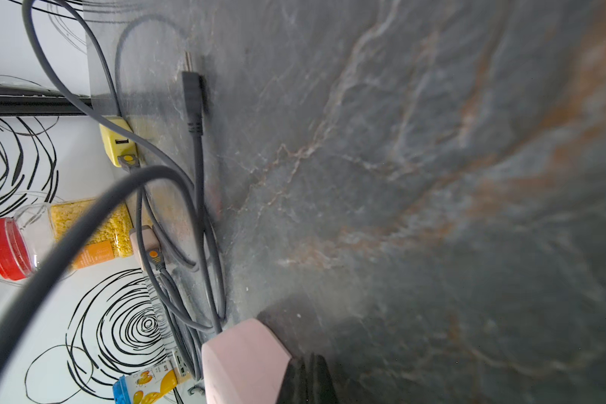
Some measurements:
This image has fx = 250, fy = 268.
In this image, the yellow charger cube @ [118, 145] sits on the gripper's left.
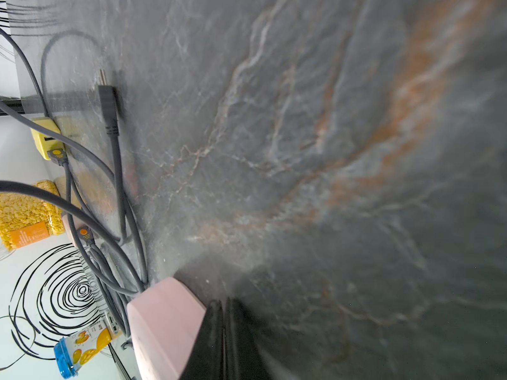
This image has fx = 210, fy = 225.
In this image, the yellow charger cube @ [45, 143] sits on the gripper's left.
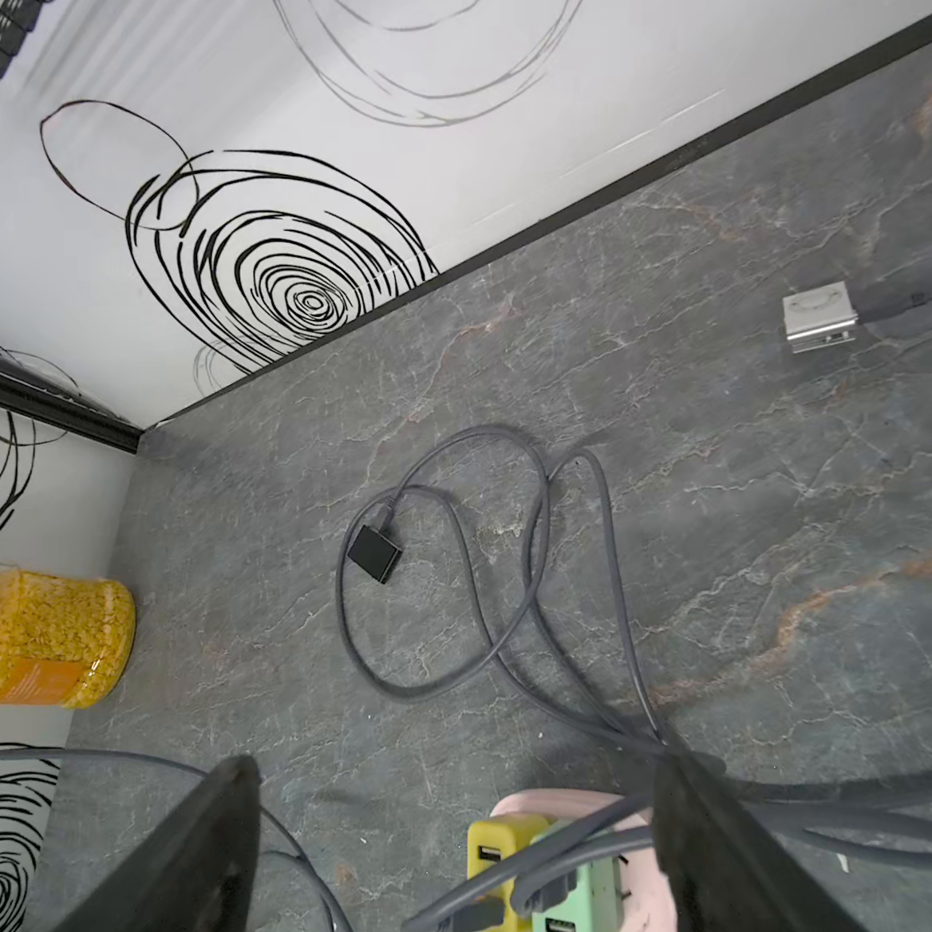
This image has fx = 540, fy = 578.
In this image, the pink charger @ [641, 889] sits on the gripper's right.
